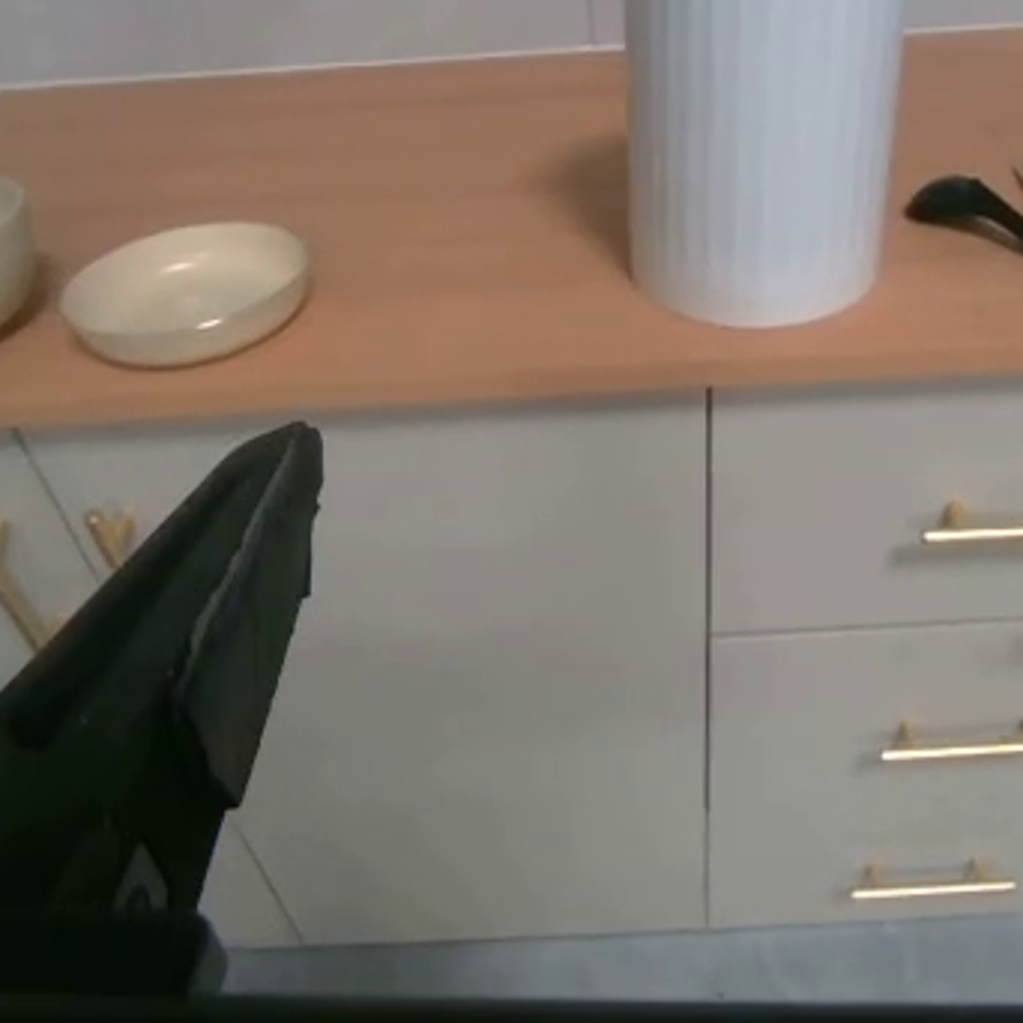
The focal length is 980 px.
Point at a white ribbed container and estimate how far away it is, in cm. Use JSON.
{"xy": [761, 22], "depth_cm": 41.6}
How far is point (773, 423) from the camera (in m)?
0.53
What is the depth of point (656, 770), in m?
0.74
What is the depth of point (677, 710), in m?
0.69
